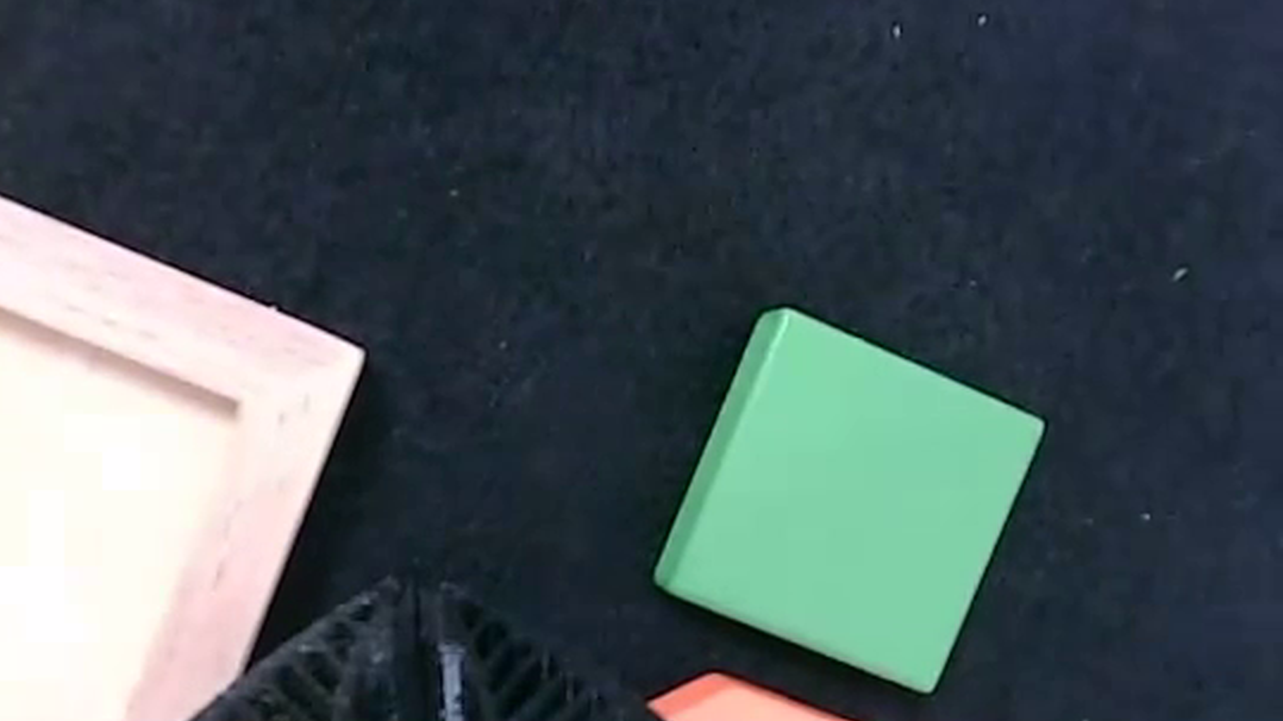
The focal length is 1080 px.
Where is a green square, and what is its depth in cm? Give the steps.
Position in the image: (858, 479)
Opposite edges: (707, 441), (986, 558)
Size in pixels = √((986 - 707)² + (558 - 441)²) = 303 px
True size ≈ 3.6 cm
Depth = focal length × true size / size in pixels = 1080 × 3.6 / 303 = 12.8 cm
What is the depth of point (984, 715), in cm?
14.1
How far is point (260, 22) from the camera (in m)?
0.123
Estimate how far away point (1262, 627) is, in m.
0.145
